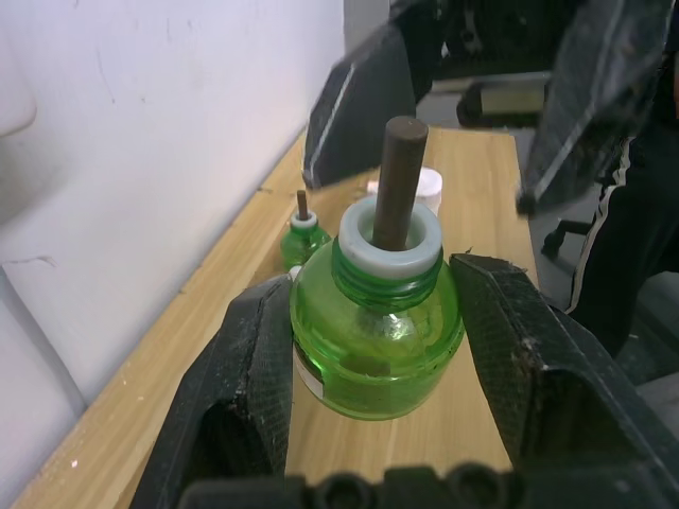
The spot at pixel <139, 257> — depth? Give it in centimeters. About 30.5 cm.
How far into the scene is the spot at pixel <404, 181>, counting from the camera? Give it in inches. About 2.9 in.
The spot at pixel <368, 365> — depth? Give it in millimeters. About 89 mm.
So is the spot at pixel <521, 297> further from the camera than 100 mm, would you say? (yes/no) No.
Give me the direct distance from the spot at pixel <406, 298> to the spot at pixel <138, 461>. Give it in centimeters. About 21.4 cm.
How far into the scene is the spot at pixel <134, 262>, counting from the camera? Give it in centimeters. About 30.0 cm.
